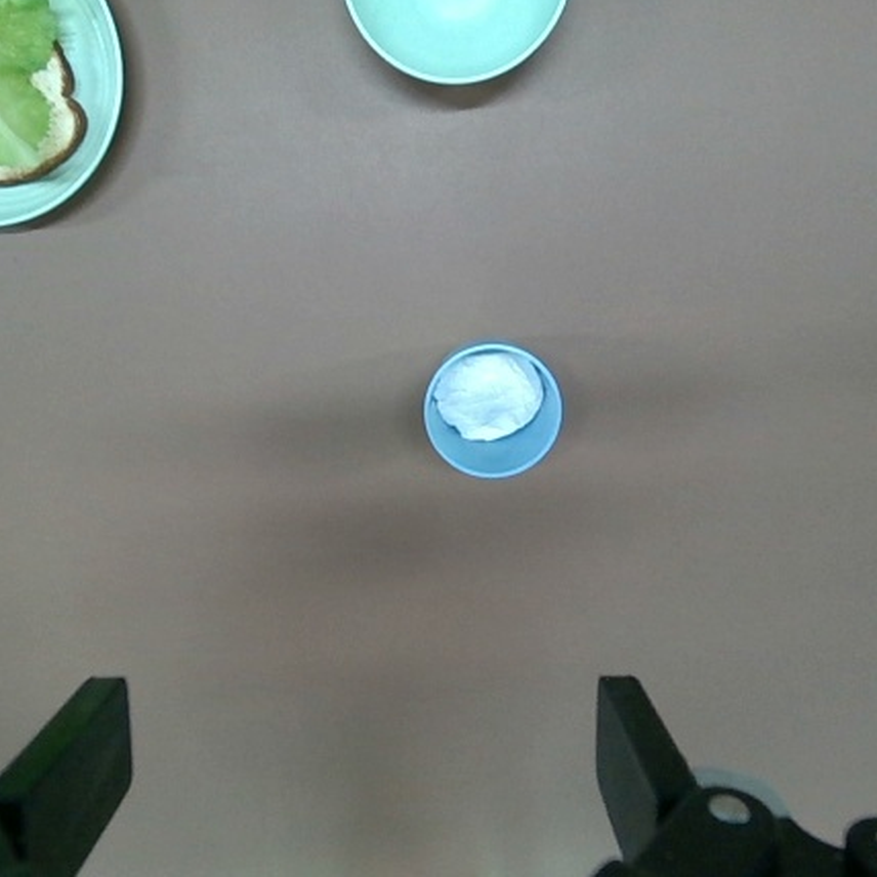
Taken left-right from the claw, the medium blue cup seen at [484, 457] is located 5.7 centimeters right.
The remaining forward travel before the fingers are even with the medium blue cup seen at [484, 457] is 38.3 centimeters.
